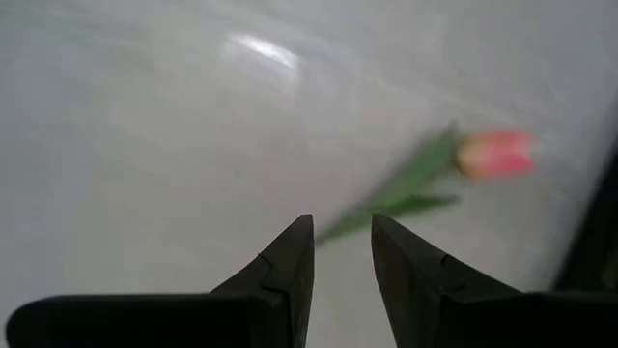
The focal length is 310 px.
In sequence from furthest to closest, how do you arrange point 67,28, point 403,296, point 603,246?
point 603,246 → point 67,28 → point 403,296

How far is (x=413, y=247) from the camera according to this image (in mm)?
78

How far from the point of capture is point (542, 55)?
237 millimetres

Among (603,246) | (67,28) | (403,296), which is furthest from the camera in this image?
(603,246)

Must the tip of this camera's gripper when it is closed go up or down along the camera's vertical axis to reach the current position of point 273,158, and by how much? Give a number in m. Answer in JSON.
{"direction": "up", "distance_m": 0.032}

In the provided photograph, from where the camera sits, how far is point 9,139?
215 millimetres

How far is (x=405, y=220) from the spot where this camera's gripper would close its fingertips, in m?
0.147

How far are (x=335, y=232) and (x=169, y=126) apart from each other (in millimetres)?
144

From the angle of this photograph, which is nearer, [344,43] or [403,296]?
[403,296]

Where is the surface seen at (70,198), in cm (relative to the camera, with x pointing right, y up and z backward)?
(-17.5, -1.6, -22.2)

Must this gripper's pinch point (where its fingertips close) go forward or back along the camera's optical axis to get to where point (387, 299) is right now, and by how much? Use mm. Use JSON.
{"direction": "back", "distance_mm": 22}

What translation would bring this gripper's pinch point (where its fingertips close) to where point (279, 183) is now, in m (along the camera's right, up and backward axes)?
(-0.036, 0.013, -0.123)

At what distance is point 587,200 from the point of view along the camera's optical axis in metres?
0.253

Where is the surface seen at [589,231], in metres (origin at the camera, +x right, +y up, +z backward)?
(0.222, -0.045, -0.249)

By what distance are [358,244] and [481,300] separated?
7.58 inches

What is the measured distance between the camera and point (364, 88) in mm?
230

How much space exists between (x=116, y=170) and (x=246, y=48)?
0.418 feet

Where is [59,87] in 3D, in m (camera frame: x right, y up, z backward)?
(-0.176, 0.061, -0.214)

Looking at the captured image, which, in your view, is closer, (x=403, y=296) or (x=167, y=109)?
(x=403, y=296)

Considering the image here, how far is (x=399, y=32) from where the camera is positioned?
22.7 centimetres

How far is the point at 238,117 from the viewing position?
22.5 centimetres

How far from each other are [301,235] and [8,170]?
25.0 centimetres

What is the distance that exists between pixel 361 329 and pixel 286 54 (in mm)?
219

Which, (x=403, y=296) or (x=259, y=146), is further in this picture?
(x=259, y=146)

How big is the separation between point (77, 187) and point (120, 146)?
4.3 centimetres

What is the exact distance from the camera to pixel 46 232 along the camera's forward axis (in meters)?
0.223

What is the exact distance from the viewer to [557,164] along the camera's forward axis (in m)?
0.247
